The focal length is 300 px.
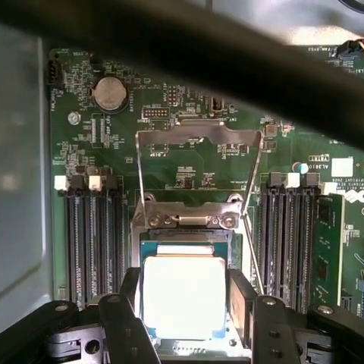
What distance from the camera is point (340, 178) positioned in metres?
0.195

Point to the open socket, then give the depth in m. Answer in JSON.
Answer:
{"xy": [187, 220], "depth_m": 0.185}

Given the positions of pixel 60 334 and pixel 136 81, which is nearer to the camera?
pixel 60 334

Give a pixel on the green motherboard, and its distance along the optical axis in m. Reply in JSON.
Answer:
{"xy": [176, 162], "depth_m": 0.191}

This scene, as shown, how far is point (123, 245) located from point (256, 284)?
0.089 m

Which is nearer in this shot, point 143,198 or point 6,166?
point 6,166

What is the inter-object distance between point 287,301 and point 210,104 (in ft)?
0.445

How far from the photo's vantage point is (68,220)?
0.614 feet

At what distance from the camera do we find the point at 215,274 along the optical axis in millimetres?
151

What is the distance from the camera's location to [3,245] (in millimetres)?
139

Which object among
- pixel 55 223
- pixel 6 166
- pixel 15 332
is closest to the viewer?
pixel 15 332

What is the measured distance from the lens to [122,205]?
0.190 metres

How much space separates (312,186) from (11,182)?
0.549 ft

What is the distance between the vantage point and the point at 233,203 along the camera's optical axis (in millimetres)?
188

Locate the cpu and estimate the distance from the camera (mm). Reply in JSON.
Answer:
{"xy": [183, 300], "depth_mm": 150}

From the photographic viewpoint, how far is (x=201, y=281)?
15.0 cm

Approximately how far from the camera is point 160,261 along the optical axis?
0.152 m

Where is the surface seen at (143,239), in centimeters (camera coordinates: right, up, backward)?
(-2.2, -3.1, -16.3)

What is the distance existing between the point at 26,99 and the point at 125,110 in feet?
0.190

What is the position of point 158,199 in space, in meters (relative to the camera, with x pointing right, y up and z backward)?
(-0.016, -0.011, -0.192)
